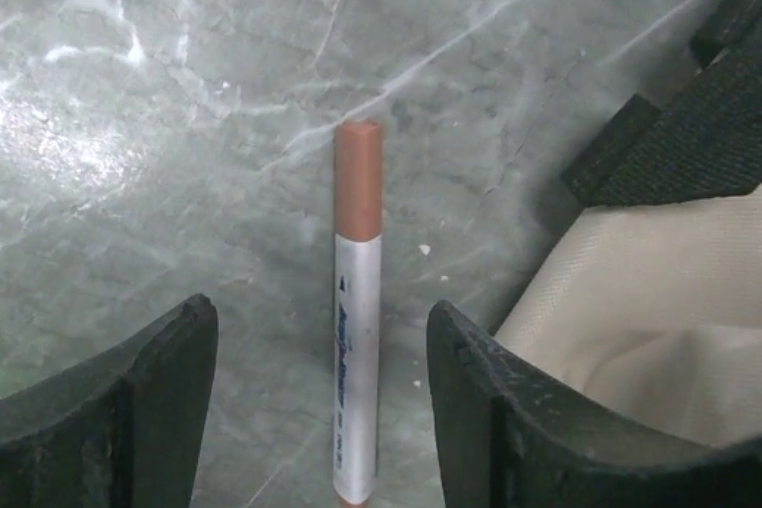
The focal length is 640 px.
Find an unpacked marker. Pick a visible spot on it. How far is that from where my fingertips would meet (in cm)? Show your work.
Where the fingertips would meet: pixel (320, 310), depth ≈ 14.9 cm
Unpacked marker: pixel (358, 320), depth ≈ 18.0 cm
Forward = object depth - fingertip depth = 18.0 - 14.9 = 3.1 cm
Right of the fingertips ≈ 1.0 cm
Down from the fingertips ≈ 0.7 cm
Distance = √(forward² + right² + down²) = √(3.1² + 1.0² + 0.7²) = 3.3 cm
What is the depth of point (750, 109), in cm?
13.4
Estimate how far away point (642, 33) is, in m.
0.17
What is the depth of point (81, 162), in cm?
16.7
